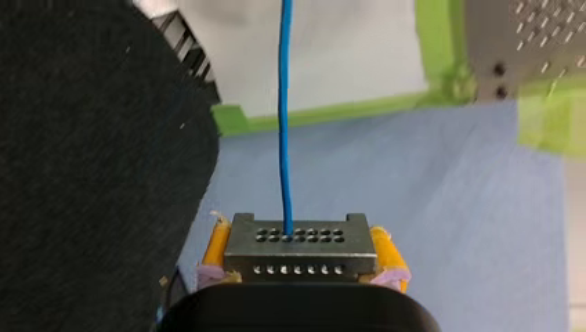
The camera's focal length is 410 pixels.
How far from pixel (101, 103) is pixel (256, 163)? (Unit: cm)
Answer:
28.7 centimetres
Which has the larger depth value, pixel (101, 103) or pixel (372, 224)?
Answer:
pixel (372, 224)
Which is at a greater distance from the camera, pixel (246, 112) or pixel (256, 163)?
Answer:
pixel (256, 163)
distance from camera to pixel (545, 273)? (Unit: cm)
Answer:
68.1 centimetres
